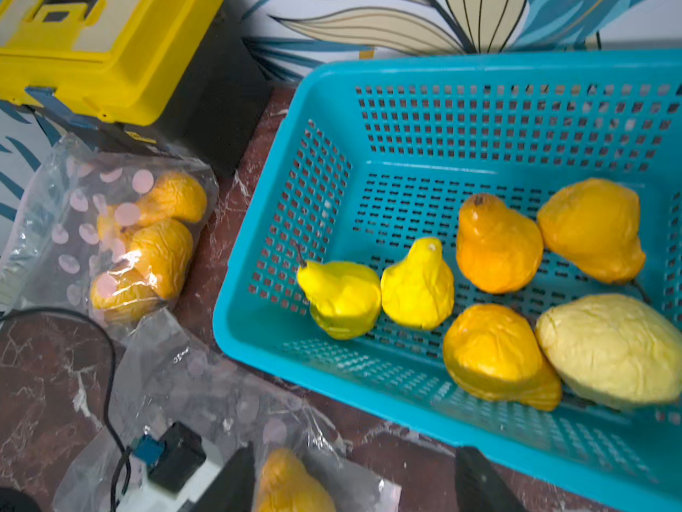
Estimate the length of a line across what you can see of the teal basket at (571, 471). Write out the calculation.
Real span ≈ 26.7 cm
Edges: (501, 464), (652, 50)
Span in pixels = √((652 - 501)² + (464 - 50)²) = 441 px
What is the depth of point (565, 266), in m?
0.31
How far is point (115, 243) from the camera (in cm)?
41.0
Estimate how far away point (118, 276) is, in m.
0.41
